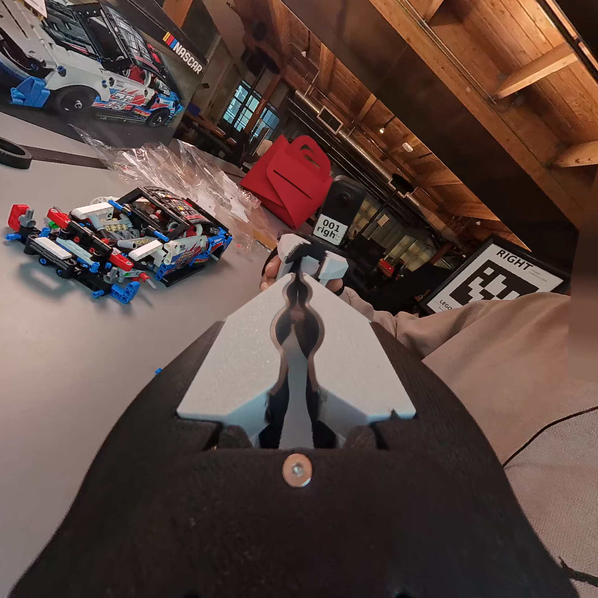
Input: Estimate, in the real 3D scene, the distance from the spot at <549, 429> to the spot at <121, 259>.
Output: Roughly 16.8 in.
Input: Estimate, in the real 3D scene, the distance from the spot at <161, 358> to the spot at <476, 565>.
Output: Roughly 9.3 in.
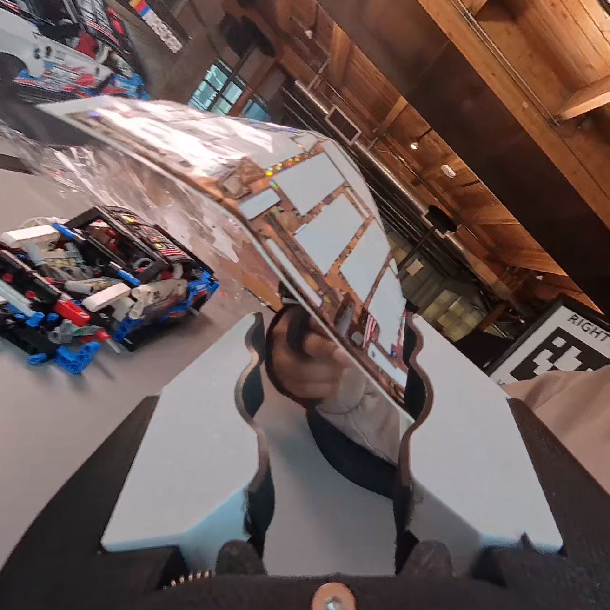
Input: Estimate, in the real 3D scene, the distance from the spot at <566, 122> to the spot at <386, 558>.
Output: Roughly 185.7 in.
Input: Estimate, in the real 3D scene, the distance from the spot at <533, 111> to the spot at <215, 381>.
Output: Roughly 184.1 in.
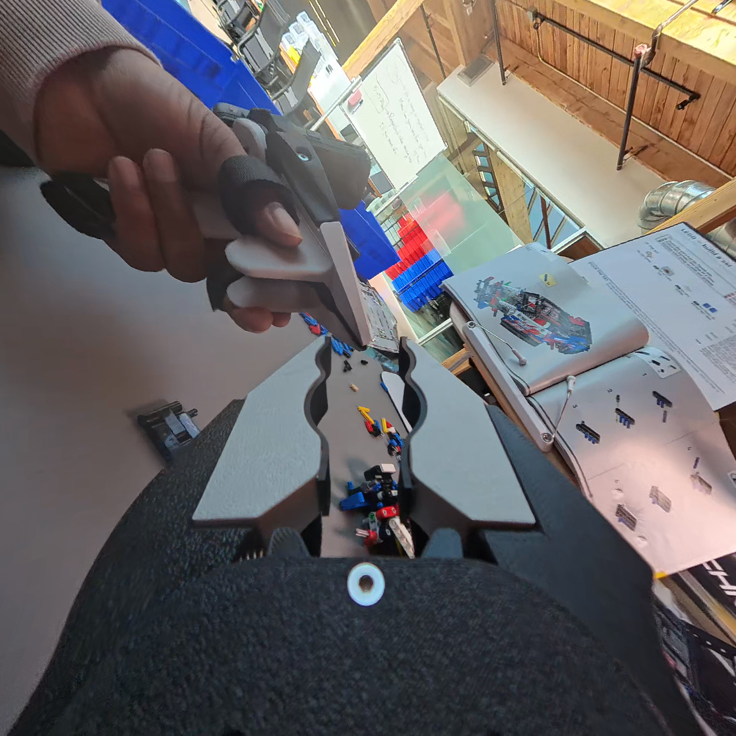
Input: Estimate, in the real 3D scene, the distance from the spot at <467, 464> to the spot at <308, 261>.
Output: Roughly 4.8 in.
Input: Estimate, in the real 3D scene, the distance from the spot at <717, 558> to the spot at <102, 345>.
Output: Roughly 25.6 in.
